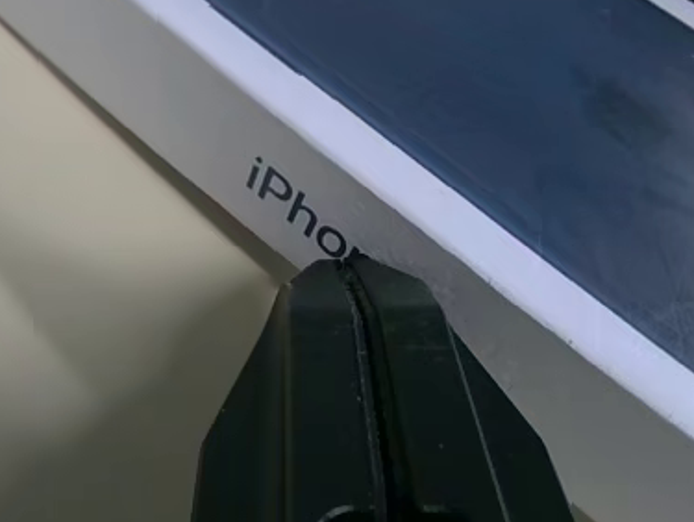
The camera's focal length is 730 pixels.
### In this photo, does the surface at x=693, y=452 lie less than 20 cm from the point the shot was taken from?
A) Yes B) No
A) Yes

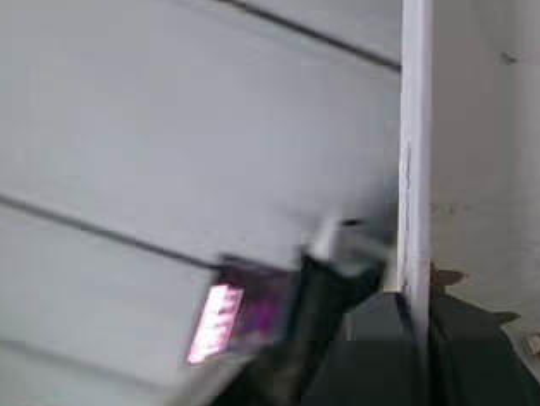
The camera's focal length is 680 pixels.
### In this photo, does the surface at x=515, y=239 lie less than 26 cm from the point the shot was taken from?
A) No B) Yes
B) Yes

